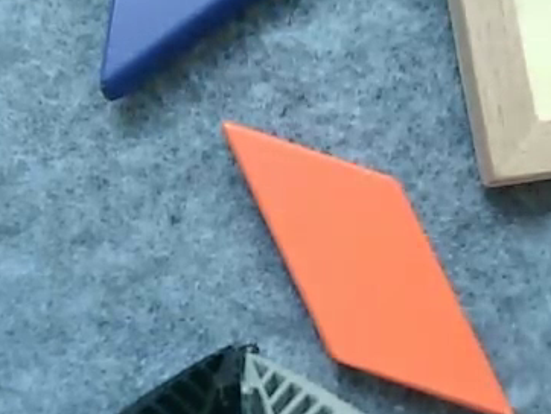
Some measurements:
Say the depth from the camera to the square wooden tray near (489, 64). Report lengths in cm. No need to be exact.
Roughly 13 cm.
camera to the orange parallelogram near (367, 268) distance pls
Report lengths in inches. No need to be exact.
Roughly 5 in.
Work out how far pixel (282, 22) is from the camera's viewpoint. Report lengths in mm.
Roughly 138 mm.
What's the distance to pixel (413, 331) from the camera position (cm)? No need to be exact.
Roughly 12 cm.
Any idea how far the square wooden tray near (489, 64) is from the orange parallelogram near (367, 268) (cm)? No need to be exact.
Roughly 4 cm.
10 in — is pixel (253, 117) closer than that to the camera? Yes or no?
Yes.
